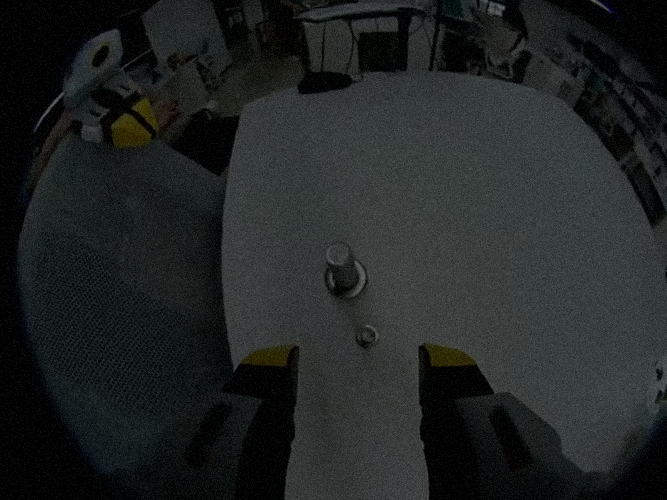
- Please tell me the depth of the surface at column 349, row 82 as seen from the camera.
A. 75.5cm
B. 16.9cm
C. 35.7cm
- C
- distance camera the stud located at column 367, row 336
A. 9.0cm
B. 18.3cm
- B
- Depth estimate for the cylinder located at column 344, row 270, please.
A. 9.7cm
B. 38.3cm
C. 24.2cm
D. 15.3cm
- D
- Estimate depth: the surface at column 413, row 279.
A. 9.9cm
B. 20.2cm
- B
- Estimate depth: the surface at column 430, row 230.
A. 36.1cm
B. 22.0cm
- B
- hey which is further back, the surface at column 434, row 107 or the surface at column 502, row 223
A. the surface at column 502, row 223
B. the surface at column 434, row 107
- B
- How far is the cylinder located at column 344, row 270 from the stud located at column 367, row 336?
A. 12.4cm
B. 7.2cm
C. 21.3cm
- B
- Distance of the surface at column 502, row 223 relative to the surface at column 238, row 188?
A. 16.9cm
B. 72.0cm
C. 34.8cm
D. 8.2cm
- C
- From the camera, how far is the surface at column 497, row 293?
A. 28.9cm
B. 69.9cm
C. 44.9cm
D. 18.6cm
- D
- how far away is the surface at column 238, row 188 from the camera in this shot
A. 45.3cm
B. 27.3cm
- B
